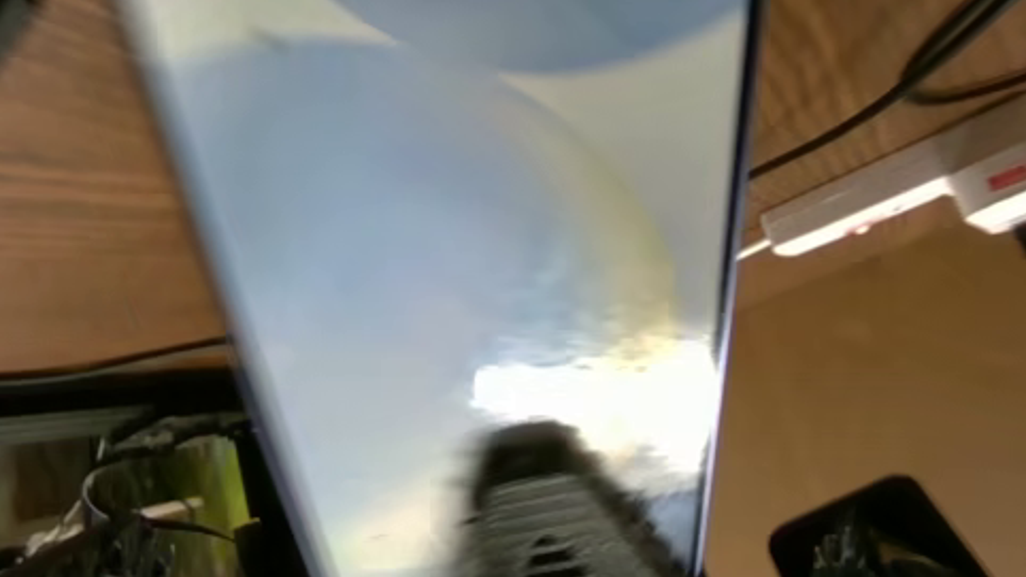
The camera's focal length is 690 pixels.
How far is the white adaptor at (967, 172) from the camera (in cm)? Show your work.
Real size ~ 6.0 cm
Edge pixels: (949, 130), (994, 231)
Size in the image = sqrt((994 - 949)**2 + (231 - 130)**2) = 111 px
Distance from the camera = focal length * real size / size in the image = 690 * 6.0 / 111 = 37.3 cm
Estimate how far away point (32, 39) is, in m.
0.139
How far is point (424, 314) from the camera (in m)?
0.100
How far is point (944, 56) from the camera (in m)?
0.265
